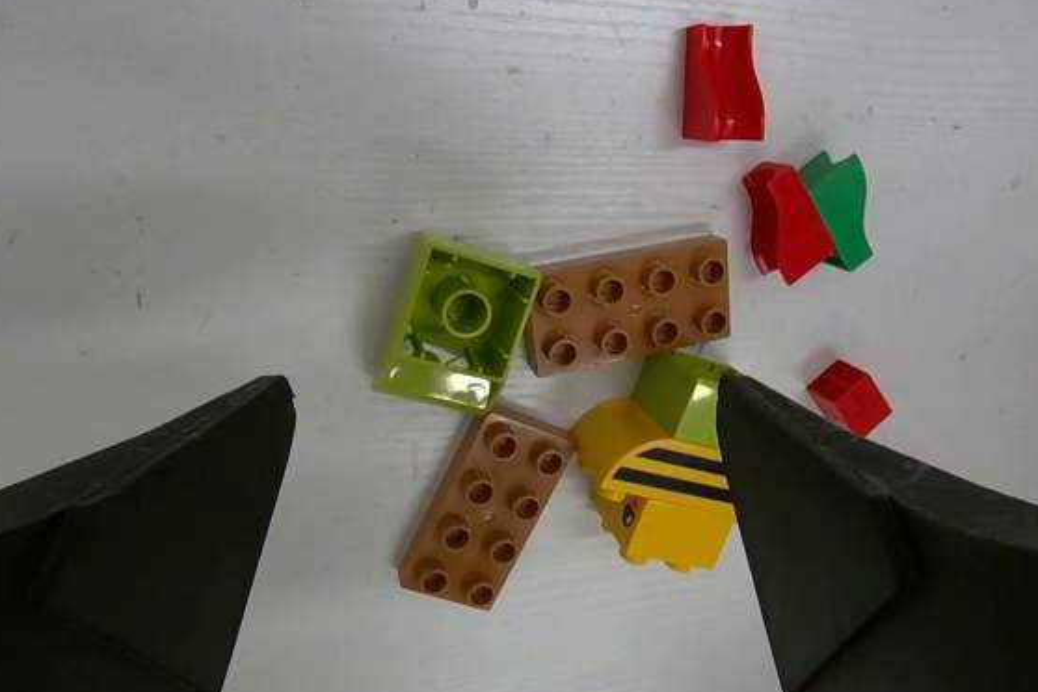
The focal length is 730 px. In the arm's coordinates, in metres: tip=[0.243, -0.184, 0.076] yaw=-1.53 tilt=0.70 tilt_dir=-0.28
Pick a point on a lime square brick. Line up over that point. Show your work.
Lime square brick: at (467, 302)
Going straight down, the gripper lands at: (461, 336)
Offset right in the image ≈ 0.003 m
Offset up in the image ≈ 0.008 m
Image right, in the arm's axes = (cos(yaw), sin(yaw)) = (cos(-1.53), sin(-1.53)) = (0.041, -0.999)
Image up, in the arm's axes = (-sin(yaw), cos(yaw)) = (0.999, 0.041)
Move = offset right × image right + offset up × image up = 0.003 × (0.041, -0.999) + 0.008 × (0.999, 0.041) = (0.008, -0.003) m
New position = tip + move = (0.243, -0.184) + (0.008, -0.003) = (0.251, -0.187) m
Length of the move = √(0.008² + (-0.003)²) = 0.009 m
Lined up before the move (within 0.02 m)? 0.009 < 0.02, so yes
